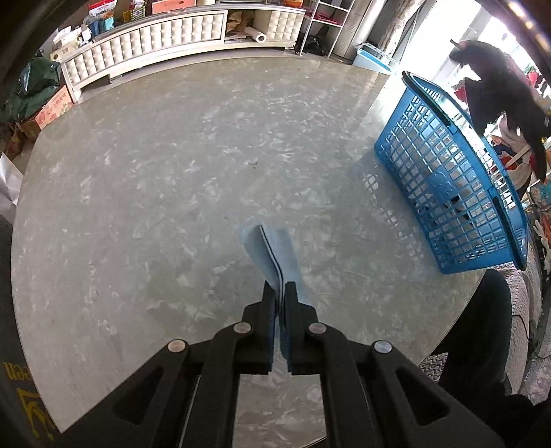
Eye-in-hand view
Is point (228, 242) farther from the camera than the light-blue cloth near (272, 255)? Yes
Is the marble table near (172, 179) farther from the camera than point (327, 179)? No
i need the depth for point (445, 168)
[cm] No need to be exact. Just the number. 17
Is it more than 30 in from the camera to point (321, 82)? No
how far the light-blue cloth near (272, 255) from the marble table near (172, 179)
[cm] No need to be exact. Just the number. 15
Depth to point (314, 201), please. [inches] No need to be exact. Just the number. 9
